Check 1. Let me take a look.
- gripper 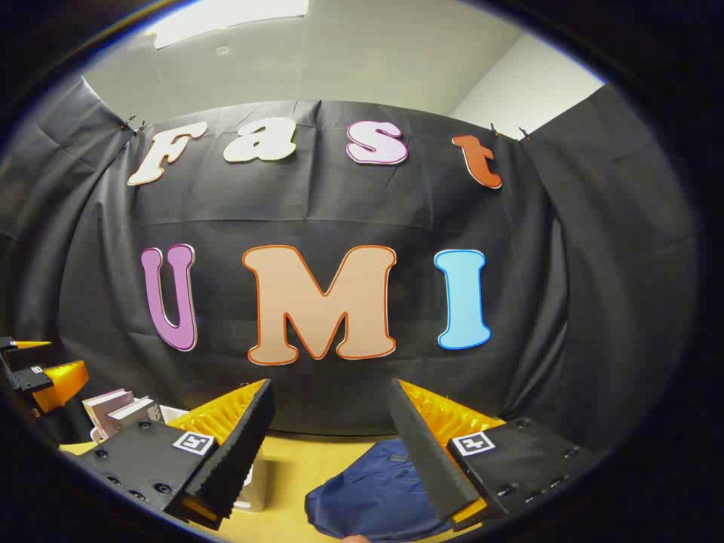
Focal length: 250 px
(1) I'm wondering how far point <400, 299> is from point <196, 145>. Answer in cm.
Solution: 78.7
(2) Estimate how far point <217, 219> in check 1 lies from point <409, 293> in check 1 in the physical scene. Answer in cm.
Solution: 53.7
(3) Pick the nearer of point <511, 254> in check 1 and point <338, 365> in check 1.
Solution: point <338, 365> in check 1
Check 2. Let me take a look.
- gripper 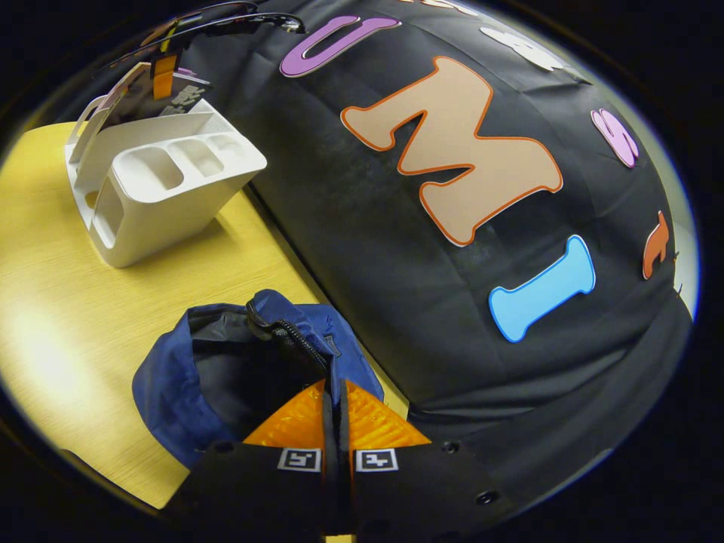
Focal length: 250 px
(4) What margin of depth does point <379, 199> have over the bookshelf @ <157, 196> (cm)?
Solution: 28.3
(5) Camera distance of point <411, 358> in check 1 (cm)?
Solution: 58.0
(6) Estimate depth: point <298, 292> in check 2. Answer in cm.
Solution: 53.5
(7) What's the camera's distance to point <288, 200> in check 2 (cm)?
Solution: 51.7
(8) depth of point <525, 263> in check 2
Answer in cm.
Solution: 41.9
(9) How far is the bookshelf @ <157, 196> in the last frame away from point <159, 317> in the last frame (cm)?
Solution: 17.7
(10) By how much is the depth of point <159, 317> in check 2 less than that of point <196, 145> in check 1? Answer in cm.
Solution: 28.8
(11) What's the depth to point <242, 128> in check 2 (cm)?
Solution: 45.4
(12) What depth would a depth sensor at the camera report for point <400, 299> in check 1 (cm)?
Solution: 58.6
